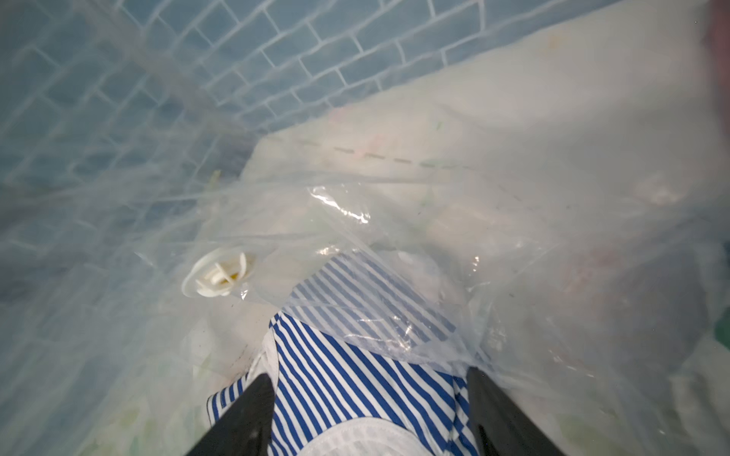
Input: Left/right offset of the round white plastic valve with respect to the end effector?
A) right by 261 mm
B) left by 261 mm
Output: B
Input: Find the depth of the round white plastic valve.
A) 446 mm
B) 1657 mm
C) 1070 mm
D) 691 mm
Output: A
